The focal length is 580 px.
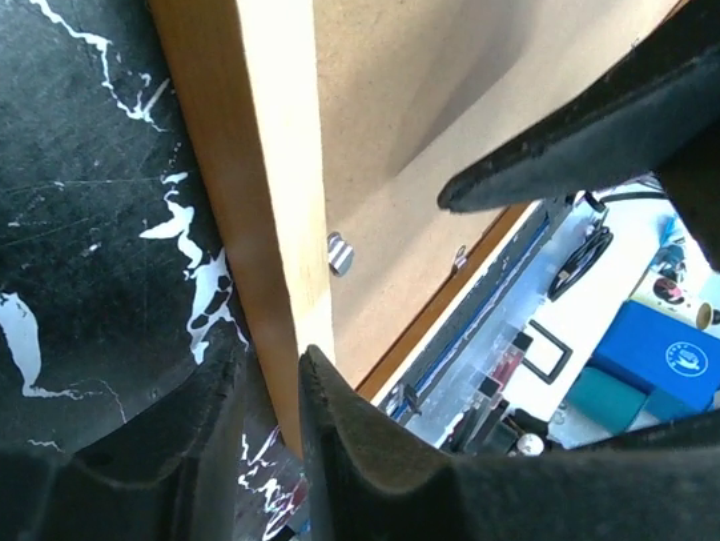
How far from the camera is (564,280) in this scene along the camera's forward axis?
1.008 m

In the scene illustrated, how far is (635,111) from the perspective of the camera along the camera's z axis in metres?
0.156

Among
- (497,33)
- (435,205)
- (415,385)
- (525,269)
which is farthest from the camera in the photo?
(525,269)

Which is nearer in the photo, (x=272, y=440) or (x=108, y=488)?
(x=108, y=488)

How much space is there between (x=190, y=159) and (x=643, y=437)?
0.113m

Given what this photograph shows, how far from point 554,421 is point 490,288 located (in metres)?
2.167

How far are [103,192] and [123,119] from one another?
0.013 metres

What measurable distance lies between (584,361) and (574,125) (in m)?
2.526

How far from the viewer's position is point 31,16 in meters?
0.069

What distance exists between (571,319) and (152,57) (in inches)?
104.29

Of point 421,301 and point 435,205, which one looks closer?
point 435,205

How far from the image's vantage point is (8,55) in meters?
0.069

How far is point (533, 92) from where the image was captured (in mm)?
252

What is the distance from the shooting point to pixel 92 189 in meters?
0.092

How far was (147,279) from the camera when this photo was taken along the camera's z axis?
4.55 inches

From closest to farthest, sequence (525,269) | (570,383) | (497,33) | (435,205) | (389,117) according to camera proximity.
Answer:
(389,117), (497,33), (435,205), (525,269), (570,383)

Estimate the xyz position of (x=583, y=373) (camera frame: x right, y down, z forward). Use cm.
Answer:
(91.7, 43.1, 252.9)

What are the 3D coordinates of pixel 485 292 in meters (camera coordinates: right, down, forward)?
(0.099, 0.018, 0.482)

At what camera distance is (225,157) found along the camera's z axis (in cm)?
10.1

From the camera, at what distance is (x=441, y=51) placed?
158 mm

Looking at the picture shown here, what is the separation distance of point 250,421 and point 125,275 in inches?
4.34

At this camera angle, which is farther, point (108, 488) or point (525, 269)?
point (525, 269)

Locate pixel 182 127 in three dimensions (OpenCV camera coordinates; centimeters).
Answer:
(-3.3, -2.6, 10.3)
